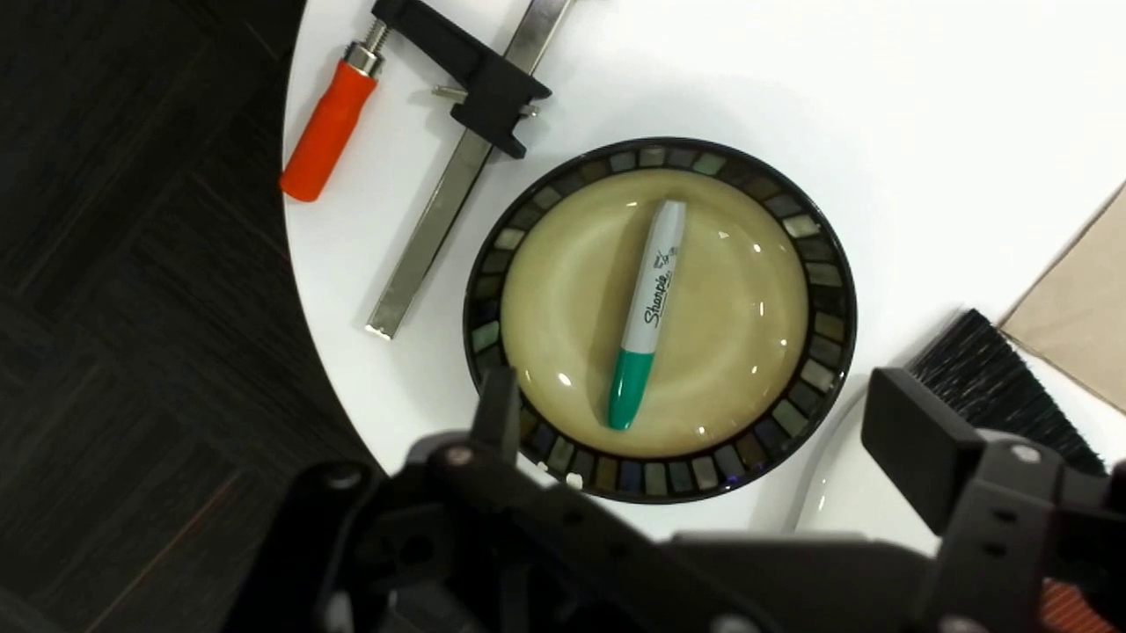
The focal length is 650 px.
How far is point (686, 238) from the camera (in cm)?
36.1
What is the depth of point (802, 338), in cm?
36.2
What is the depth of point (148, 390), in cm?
120.7
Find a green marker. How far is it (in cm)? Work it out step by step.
Pixel: (648, 309)
Edge pixels: (618, 430), (672, 200)
Size in pixels = √((672 − 618)² + (430 − 200)²) = 236 px
True size ≈ 12.9 cm
Depth = focal length × true size ÷ size in pixels = 650 × 12.9 ÷ 236 = 35.5 cm
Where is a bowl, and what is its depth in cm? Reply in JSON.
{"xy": [835, 325], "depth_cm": 34.3}
